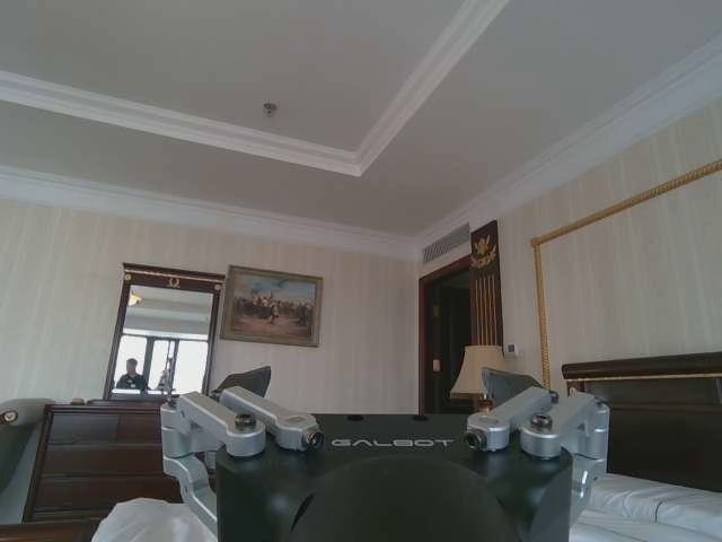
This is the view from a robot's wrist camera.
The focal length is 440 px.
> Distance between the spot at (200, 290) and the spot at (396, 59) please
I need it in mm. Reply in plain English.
In the real scene, the spot at (200, 290) and the spot at (396, 59) are separated by 2234 millimetres, point to point.
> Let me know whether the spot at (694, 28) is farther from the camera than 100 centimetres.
Yes.
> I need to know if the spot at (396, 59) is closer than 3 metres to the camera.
Yes.
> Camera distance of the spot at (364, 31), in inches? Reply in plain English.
From where the picture was taken, the spot at (364, 31) is about 81.3 inches away.
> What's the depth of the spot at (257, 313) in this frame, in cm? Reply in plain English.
From the lens, the spot at (257, 313) is about 360.3 centimetres away.
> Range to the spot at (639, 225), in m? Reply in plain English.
From where the picture was taken, the spot at (639, 225) is about 2.167 metres away.
